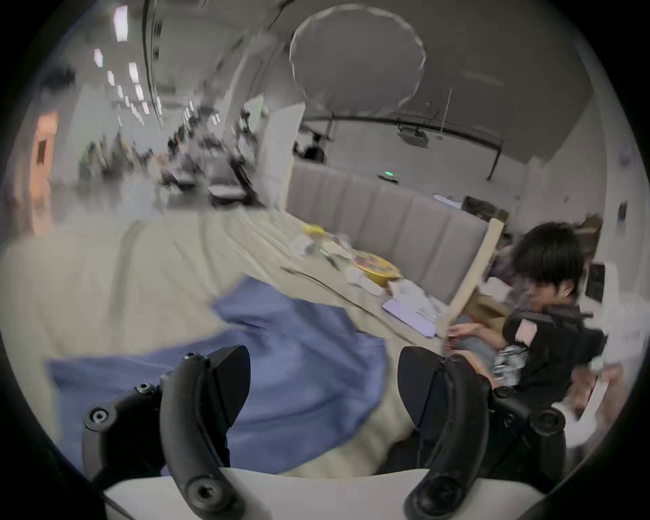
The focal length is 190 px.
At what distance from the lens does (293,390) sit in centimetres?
25.4

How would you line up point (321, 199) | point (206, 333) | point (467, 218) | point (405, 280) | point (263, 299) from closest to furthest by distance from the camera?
1. point (206, 333)
2. point (263, 299)
3. point (467, 218)
4. point (405, 280)
5. point (321, 199)

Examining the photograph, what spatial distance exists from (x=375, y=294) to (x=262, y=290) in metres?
0.345

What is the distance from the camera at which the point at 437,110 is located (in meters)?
3.676

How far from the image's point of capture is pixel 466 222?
570 millimetres

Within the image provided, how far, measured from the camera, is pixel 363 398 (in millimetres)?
263

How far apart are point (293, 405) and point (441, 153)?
7056mm

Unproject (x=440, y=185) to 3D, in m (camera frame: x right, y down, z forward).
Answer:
(3.779, -2.478, 5.289)

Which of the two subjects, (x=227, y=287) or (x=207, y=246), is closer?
(x=227, y=287)

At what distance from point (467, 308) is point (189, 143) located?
436.8cm

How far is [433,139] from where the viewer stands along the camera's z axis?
4.914 metres

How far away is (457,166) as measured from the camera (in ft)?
15.339

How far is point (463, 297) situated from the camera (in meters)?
0.604

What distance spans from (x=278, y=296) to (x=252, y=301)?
0.215 feet

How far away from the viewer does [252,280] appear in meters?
0.472

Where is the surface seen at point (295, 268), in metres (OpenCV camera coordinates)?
(-0.098, 0.025, 0.623)

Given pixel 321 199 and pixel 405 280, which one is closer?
pixel 405 280

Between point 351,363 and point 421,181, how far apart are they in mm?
6855

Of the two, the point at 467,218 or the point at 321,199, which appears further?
the point at 321,199

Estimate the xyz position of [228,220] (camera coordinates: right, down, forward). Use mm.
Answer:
(-485, -204, 876)

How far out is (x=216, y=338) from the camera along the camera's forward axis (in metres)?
0.296

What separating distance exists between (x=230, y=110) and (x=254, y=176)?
2949 mm

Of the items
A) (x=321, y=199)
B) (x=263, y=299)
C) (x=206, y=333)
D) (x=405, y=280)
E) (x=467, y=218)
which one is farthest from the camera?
(x=321, y=199)
